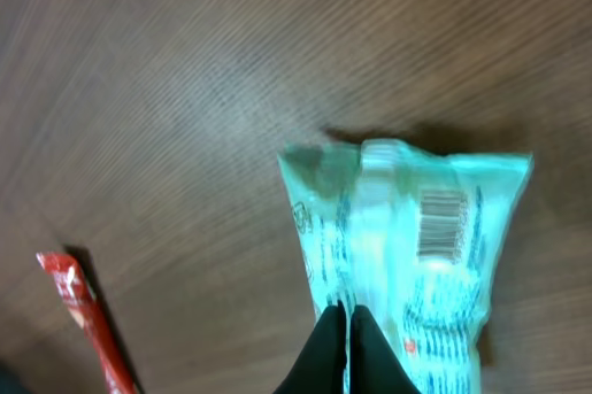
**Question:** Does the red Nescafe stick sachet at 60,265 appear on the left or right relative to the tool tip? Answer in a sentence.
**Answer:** Relative to the gripper, the red Nescafe stick sachet at 60,265 is on the left.

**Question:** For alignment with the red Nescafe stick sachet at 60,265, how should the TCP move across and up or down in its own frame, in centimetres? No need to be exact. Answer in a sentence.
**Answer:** The alignment correction needed for the red Nescafe stick sachet at 60,265 in gripper coordinates is 20cm to the left and 8cm down.

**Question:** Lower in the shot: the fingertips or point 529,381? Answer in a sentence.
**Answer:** In the shot, point 529,381 appears lower than the fingertips.

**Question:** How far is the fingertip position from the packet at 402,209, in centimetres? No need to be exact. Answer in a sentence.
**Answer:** The packet at 402,209 is located 4cm from the end effector's fingertips.

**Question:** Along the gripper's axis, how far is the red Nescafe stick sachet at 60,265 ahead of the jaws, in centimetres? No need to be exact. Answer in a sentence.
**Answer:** The along-axis distance from the fingertips to the red Nescafe stick sachet at 60,265 works out to 14cm.

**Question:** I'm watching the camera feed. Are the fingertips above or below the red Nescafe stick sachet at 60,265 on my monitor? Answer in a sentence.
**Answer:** The fingertips appear below the red Nescafe stick sachet at 60,265 in the photo.

